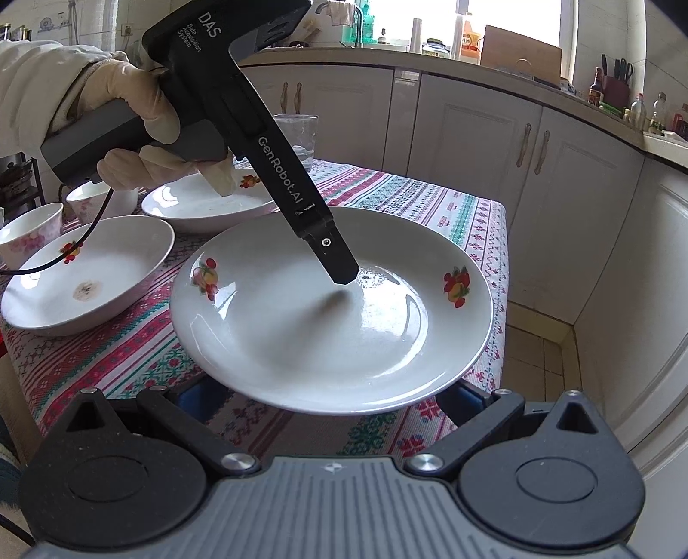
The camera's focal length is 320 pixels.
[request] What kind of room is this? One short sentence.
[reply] It's a kitchen.
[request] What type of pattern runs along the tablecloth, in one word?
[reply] Stripes
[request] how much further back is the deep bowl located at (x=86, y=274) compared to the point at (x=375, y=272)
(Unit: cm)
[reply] 3.6 cm.
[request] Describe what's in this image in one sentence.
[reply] A black gripper holds a large white dish by its rim in the foreground, while a gloved hand holds another black handheld gripper over it, with more dishes on a table and kitchen cabinets behind.
